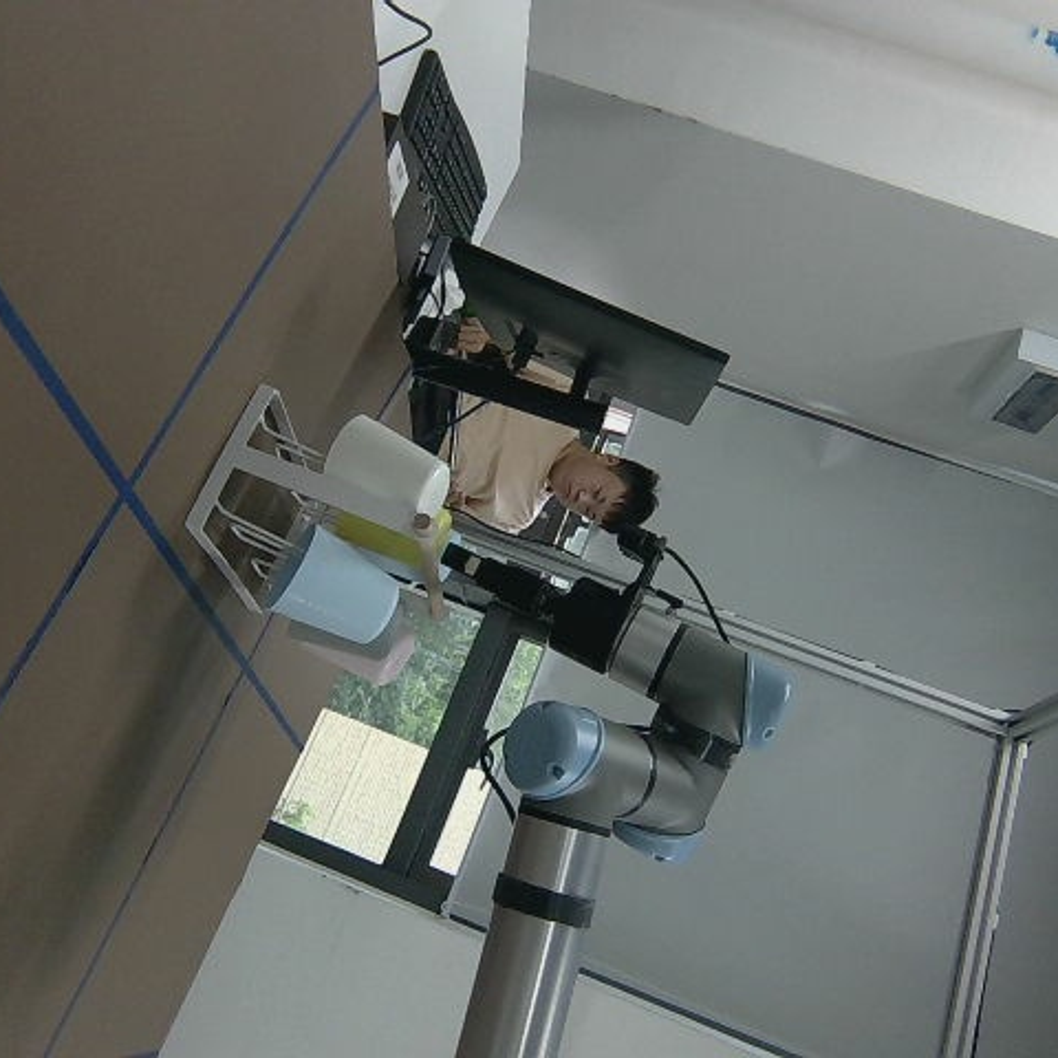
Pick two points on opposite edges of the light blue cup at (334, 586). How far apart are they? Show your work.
Real span ≈ 6.7 cm
Edges: (314, 626), (354, 548)
Span in pixels = √((354 - 314)² + (626 - 548)²) = 88 px
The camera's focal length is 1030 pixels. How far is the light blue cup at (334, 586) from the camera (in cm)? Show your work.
Distance from the camera = focal length × real span / span in pixels = 1030 × 6.7 / 88 = 78.4 cm
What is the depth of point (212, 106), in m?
0.599
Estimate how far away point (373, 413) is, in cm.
114.2
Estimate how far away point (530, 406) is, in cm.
131.7
